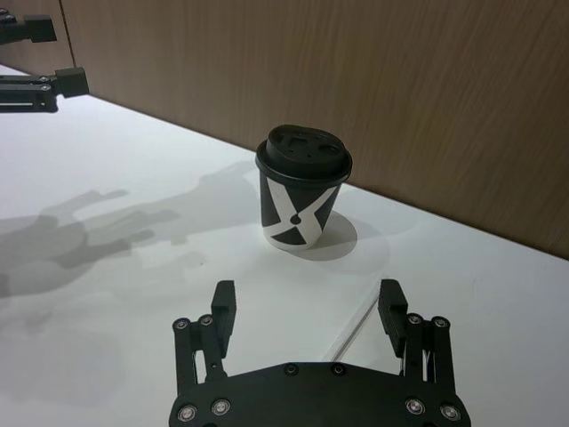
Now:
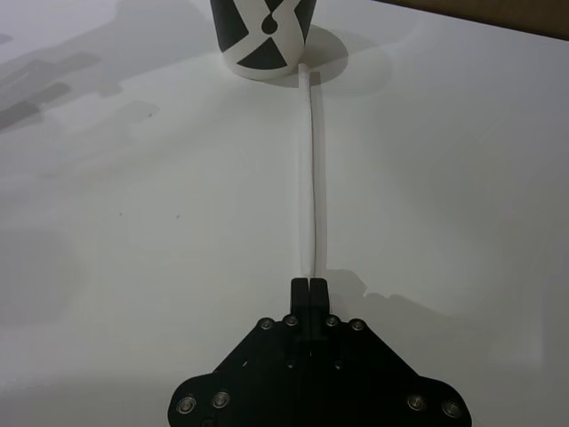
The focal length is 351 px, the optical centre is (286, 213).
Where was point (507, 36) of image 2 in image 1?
[491, 241]
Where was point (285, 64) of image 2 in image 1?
[306, 243]
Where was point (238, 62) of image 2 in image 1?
[272, 236]
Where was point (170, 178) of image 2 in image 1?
[203, 314]
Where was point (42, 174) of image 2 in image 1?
[119, 294]
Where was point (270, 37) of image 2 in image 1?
[295, 226]
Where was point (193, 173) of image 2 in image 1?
hidden
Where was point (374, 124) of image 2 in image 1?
[366, 299]
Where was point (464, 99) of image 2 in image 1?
[445, 289]
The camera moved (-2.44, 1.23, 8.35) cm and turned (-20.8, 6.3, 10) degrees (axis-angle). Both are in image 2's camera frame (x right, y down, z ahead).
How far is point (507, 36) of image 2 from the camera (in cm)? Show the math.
Match in image 1: (491, 241)
Lens distortion: small
Corrected for the turn = (491, 241) rotated by (20.8, -6.3, -10) degrees = (442, 80)
Parallax in x = 442 - 507 = -65 px
Pixels from centre = 442 - 286 = 156 px
Depth = (focal length * move right - pixels from centre * move ahead) / parallax = (351 * (-2.44) - 156 * 8.35) / (-65) = (-856.44 - 1302.6) / (-65) = -2159.04 / (-65) = 33.2 cm
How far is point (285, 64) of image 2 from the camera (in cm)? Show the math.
Match in image 1: (306, 243)
Lens distortion: small
Corrected for the turn = (306, 243) rotated by (20.8, -6.3, -10) degrees = (261, 113)
Parallax in y = 113 - 64 = 49 px
Pixels from centre = 113 - 213 = -100 px
Depth = (focal length * move down - pixels from centre * move ahead) / parallax = (351 * 1.23 - (-100) * 8.35) / 49 = (431.73 - (-835)) / 49 = 1266.73 / 49 = 25.9 cm
